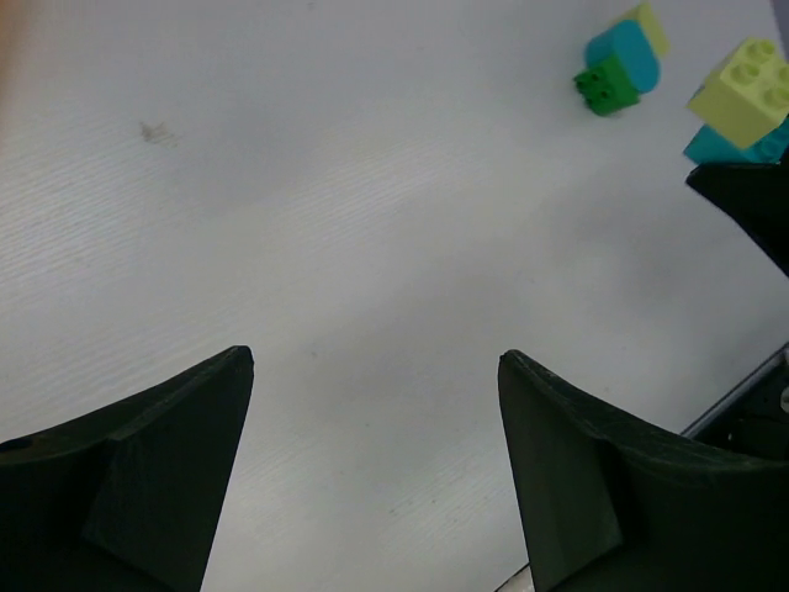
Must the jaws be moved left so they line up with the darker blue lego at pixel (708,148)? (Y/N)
N.
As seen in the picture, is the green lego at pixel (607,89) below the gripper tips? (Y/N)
N.
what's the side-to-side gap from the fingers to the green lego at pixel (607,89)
I'd say 18.2 centimeters to the right.
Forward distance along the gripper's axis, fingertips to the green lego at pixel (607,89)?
30.4 centimeters in the pointing direction.
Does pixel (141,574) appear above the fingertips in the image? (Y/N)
N.
